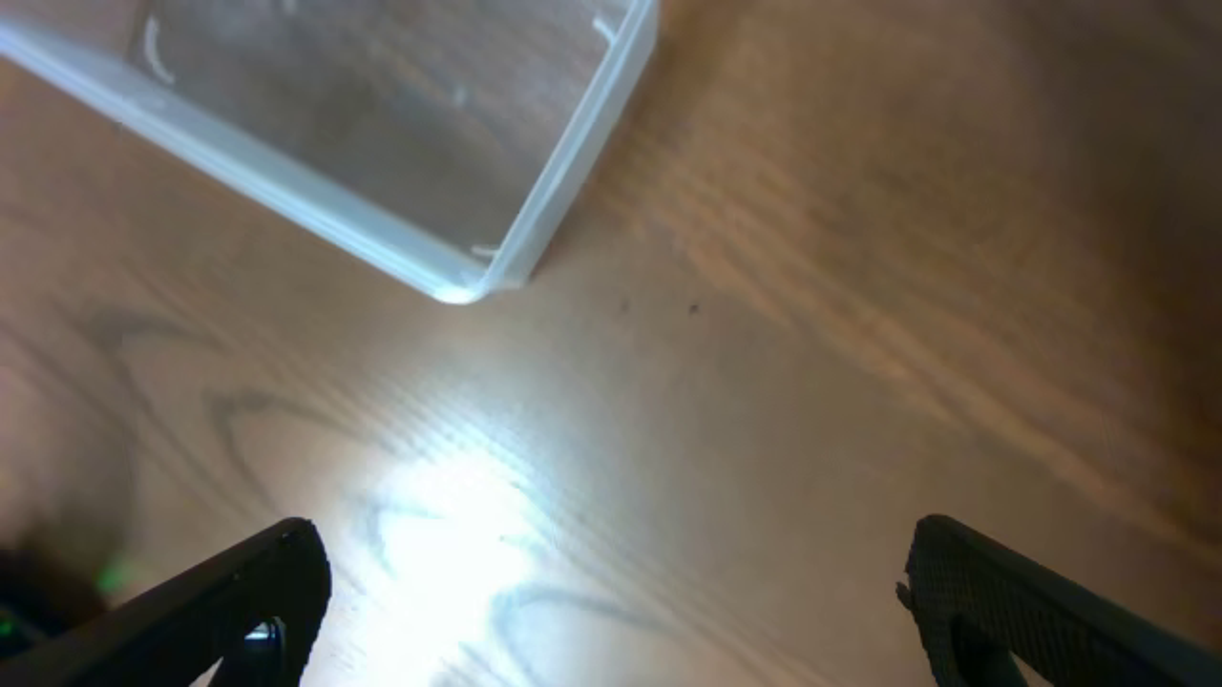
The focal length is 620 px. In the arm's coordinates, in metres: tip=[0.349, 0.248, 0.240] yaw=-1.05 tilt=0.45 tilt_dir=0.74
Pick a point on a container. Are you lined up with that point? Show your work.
Container: at (405, 117)
Where the gripper would land: (654, 408)
Offset right in the image ≈ -0.144 m
Offset up in the image ≈ 0.168 m
Image right, in the arm's axes = (cos(yaw), sin(yaw)) = (cos(-1.05), sin(-1.05)) = (0.498, -0.867)
Image up, in the arm's axes = (-sin(yaw), cos(yaw)) = (0.867, 0.498)
Move = offset right × image right + offset up × image up = -0.144 × (0.498, -0.867) + 0.168 × (0.867, 0.498) = (0.074, 0.209) m
New position = tip + move = (0.349, 0.248) + (0.074, 0.209) = (0.423, 0.457) m
Distance to move = √(0.074² + 0.209²) = 0.222 m
Lined up (within 0.02 m)? 0.222 ≥ 0.02, so no
